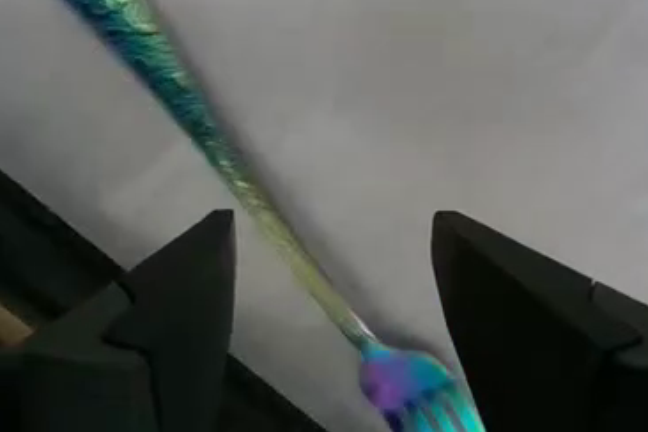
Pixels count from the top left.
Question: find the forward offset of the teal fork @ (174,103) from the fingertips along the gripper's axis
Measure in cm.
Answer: 5.3 centimeters

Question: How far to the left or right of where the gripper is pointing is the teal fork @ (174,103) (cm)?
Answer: left 3.9 centimeters

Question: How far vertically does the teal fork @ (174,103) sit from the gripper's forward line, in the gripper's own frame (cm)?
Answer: up 1.0 centimeters

